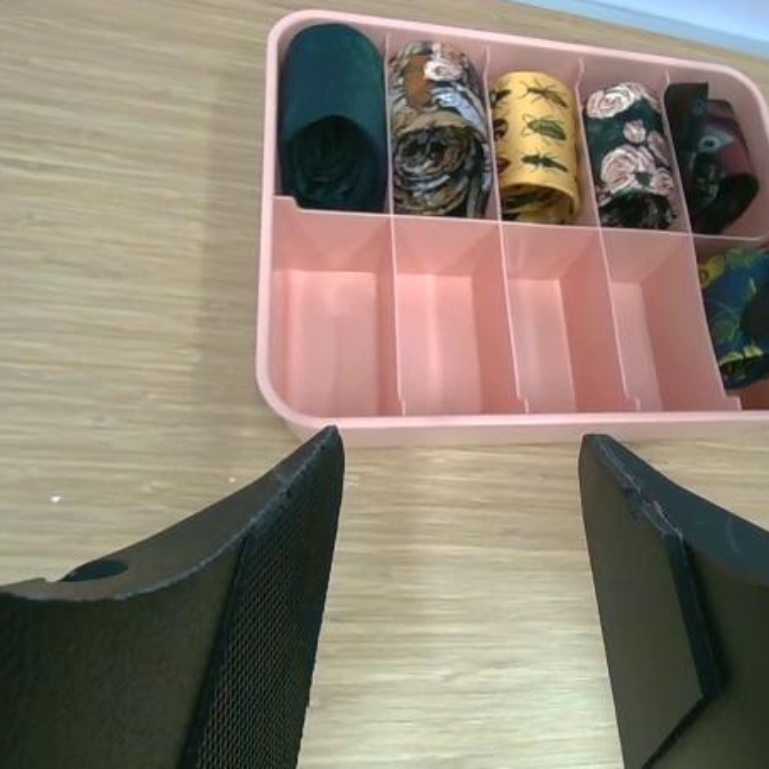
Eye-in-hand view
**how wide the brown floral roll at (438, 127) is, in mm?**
54 millimeters

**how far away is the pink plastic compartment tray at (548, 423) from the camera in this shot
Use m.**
0.319 meters

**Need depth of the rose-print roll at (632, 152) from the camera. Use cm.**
37.7 centimeters

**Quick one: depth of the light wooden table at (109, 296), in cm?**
36.6 centimeters

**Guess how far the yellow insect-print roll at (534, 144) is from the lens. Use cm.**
37.7 centimeters

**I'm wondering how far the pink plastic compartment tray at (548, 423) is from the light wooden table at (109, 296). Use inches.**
9.9 inches

